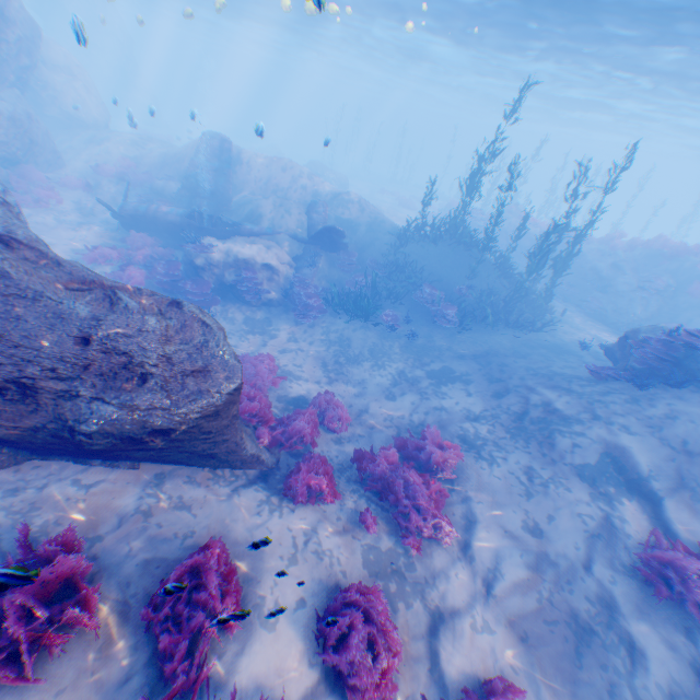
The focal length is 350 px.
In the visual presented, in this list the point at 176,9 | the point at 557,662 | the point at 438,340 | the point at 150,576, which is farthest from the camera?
the point at 176,9

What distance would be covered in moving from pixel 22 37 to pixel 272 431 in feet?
78.7

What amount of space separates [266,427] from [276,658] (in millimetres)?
4248

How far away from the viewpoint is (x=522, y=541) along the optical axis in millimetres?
6773

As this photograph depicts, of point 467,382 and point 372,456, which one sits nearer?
point 372,456

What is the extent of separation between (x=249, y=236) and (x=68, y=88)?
2144 cm

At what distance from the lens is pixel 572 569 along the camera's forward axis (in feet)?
20.7

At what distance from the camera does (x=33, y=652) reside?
325cm

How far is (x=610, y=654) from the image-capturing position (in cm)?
541

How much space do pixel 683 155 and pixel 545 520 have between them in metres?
72.3

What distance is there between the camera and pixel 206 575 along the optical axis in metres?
4.01

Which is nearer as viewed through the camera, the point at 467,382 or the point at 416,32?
the point at 467,382

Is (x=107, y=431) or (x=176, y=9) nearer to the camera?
(x=107, y=431)

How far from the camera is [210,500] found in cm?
584

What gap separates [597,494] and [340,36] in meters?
43.0

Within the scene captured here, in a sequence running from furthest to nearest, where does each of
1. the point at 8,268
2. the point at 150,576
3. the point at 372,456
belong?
the point at 372,456 > the point at 8,268 > the point at 150,576

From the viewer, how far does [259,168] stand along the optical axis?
21.0 m

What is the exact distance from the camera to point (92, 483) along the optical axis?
5.45 m

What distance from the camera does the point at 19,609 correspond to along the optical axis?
10.7 ft

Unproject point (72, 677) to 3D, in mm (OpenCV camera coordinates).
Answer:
(-2593, 3064, 3273)

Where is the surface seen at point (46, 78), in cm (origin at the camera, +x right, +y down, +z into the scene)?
(-2005, -1796, 2312)

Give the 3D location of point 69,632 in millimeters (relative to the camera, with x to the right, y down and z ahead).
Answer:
(-2829, 2851, 3529)

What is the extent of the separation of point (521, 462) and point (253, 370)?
7597mm
